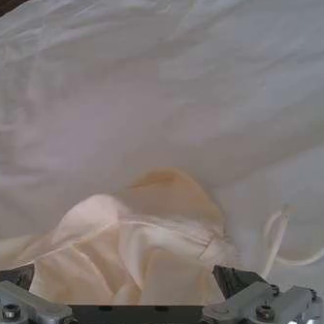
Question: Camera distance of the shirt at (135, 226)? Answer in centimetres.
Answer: 28.0 centimetres

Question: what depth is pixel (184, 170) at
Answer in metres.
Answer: 0.360 metres

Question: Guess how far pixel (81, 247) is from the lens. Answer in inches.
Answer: 12.2 inches

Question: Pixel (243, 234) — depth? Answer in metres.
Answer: 0.276 metres

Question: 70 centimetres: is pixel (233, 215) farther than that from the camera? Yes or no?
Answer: no

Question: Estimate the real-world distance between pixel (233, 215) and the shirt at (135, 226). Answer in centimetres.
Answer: 7.3 centimetres

